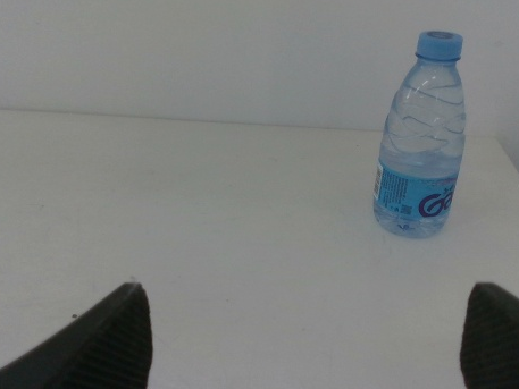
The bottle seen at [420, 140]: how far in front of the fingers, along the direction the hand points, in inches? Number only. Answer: 10.8
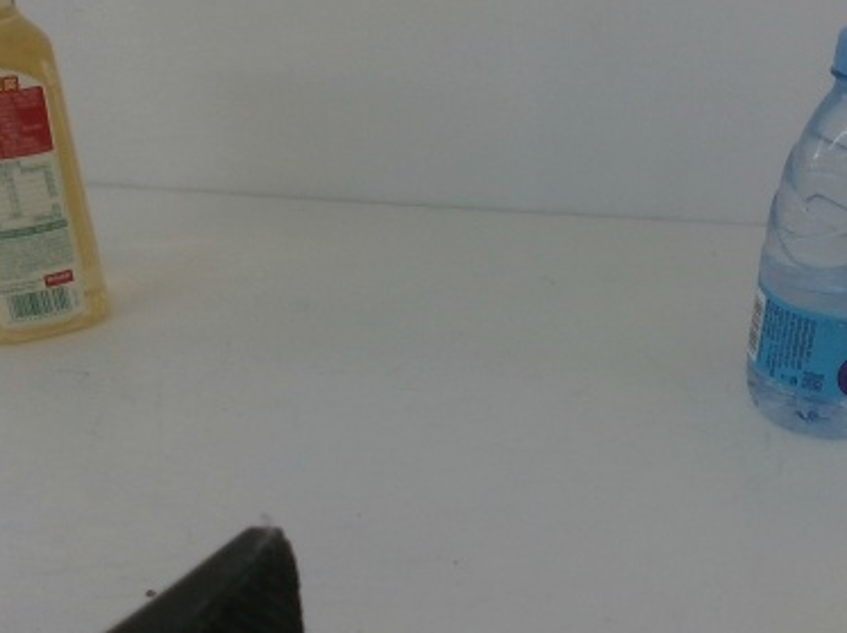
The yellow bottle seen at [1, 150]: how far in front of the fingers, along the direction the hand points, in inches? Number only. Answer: 13.1
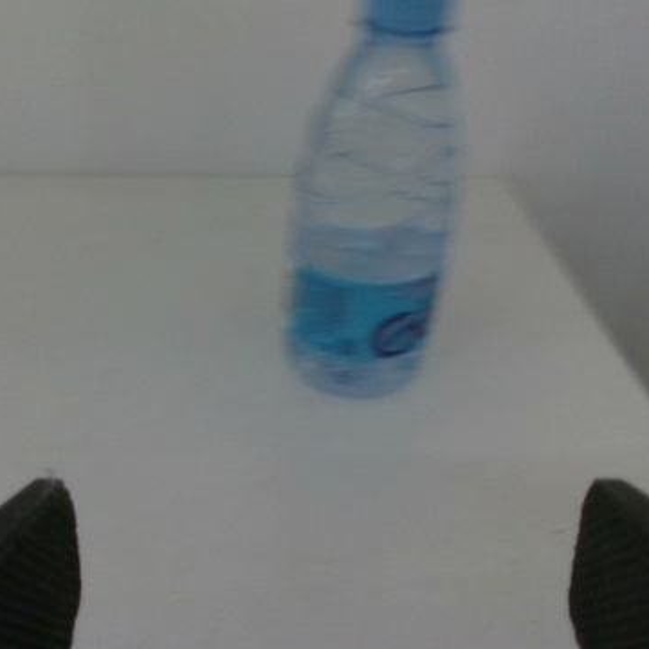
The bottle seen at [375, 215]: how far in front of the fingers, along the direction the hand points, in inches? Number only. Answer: 7.7
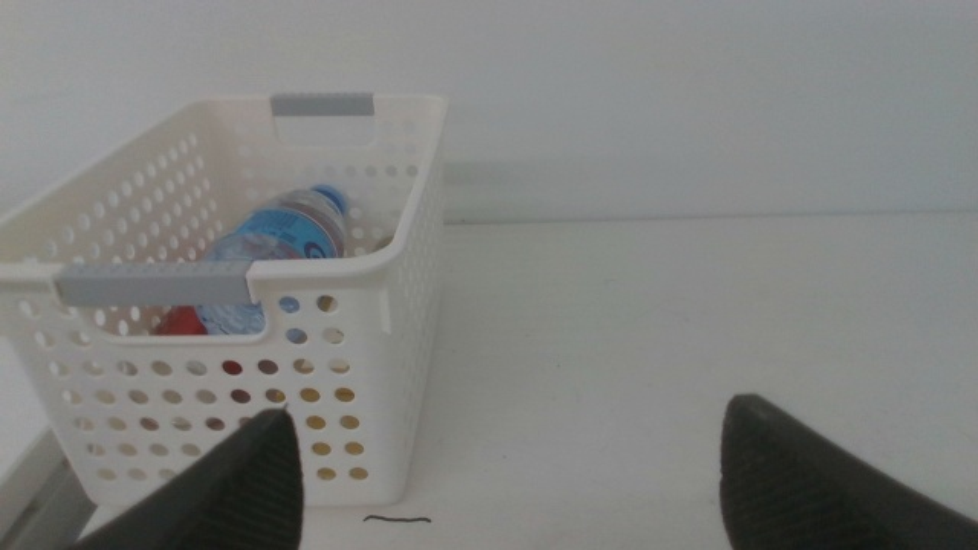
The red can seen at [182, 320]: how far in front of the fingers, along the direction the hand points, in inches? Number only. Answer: 9.5
